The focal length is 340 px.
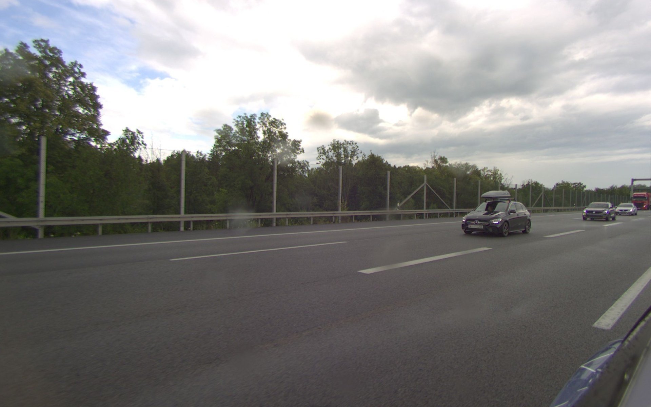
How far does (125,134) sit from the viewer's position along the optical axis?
33.4 m

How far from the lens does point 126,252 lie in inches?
362

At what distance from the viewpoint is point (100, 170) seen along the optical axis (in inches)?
1245

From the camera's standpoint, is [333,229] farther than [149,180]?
No

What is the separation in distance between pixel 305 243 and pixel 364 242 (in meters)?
2.08

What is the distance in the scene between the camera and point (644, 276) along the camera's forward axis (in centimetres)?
664

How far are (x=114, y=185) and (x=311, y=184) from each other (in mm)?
40026

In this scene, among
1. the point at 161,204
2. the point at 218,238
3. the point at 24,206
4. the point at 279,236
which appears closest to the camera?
the point at 218,238

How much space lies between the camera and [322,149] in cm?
7761

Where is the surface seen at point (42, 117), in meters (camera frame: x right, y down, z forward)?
(-25.05, -7.12, 30.30)

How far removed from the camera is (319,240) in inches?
488

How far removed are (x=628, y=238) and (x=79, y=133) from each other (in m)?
44.8

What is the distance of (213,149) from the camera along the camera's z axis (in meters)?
46.7

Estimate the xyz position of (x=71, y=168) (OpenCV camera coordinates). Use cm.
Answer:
(-2505, -305, 3373)

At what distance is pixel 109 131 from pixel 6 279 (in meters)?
37.7

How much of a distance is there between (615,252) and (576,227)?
35.8 ft

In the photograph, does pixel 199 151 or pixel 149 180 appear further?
pixel 199 151

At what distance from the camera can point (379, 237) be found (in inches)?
539

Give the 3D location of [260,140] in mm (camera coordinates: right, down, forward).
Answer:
(-9048, -8410, 50126)

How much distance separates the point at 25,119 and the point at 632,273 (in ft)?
131

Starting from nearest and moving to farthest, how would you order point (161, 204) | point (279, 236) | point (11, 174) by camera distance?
point (279, 236)
point (11, 174)
point (161, 204)

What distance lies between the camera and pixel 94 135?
3731cm

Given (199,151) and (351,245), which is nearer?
(351,245)
